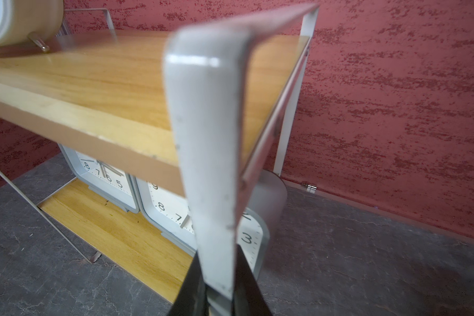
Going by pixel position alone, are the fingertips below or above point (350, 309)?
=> above
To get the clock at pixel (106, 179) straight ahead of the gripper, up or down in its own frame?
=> down
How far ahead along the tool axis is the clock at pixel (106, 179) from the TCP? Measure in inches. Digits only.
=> 5.8
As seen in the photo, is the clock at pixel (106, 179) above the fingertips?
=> yes
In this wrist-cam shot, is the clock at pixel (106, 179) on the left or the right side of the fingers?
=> left
